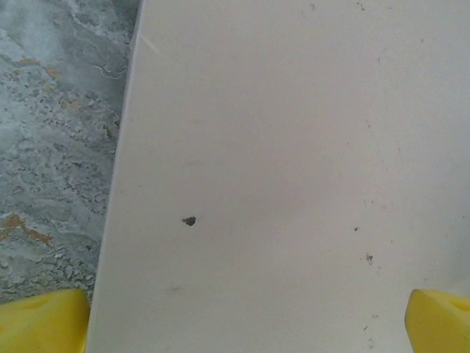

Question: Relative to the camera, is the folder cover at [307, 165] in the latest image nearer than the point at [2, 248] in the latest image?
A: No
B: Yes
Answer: A

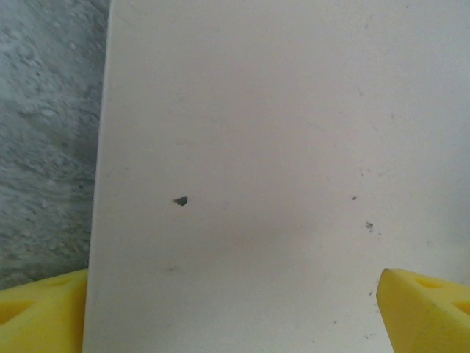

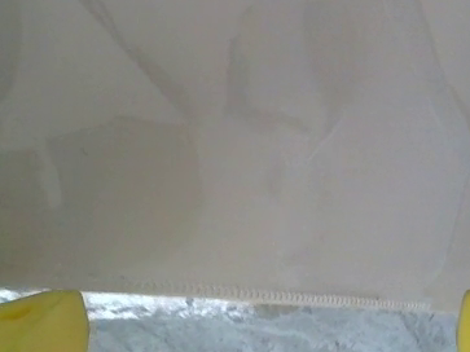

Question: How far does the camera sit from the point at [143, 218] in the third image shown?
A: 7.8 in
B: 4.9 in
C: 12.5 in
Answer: B

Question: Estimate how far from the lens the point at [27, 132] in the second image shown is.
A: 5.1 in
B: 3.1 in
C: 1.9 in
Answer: B

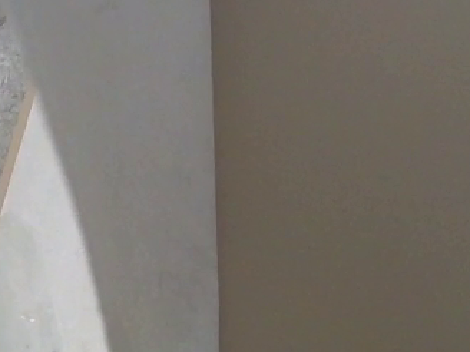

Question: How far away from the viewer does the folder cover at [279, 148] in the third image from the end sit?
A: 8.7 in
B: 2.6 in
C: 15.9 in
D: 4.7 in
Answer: D

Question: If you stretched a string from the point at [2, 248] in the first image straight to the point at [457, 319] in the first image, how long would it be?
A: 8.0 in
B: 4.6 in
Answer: B

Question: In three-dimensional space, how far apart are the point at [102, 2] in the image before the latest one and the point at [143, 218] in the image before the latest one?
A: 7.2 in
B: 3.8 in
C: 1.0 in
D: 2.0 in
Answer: D

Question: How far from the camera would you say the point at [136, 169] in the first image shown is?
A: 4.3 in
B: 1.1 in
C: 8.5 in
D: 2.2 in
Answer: A

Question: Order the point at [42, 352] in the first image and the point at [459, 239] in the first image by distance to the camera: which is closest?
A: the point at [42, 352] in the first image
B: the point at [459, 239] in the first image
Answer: A

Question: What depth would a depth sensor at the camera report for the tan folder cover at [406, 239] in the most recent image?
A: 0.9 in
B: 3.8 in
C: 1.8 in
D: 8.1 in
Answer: B

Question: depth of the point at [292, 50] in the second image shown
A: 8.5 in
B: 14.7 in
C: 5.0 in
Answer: C

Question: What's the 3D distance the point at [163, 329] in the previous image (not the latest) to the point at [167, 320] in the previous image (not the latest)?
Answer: 0.1 in

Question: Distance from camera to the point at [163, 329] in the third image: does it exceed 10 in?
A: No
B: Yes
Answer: A

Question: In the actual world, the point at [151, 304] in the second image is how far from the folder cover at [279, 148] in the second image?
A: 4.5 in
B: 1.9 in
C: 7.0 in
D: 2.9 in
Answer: D

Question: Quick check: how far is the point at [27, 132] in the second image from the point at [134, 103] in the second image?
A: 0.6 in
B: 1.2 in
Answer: B

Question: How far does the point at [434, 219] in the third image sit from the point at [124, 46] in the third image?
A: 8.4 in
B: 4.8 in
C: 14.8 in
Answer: B

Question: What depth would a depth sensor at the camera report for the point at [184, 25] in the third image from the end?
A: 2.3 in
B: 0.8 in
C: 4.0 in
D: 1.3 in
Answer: C

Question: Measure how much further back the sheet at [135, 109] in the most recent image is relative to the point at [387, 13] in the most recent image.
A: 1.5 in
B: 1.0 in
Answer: B

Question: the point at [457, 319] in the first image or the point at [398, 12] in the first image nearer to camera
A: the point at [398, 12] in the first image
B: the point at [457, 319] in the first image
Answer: B

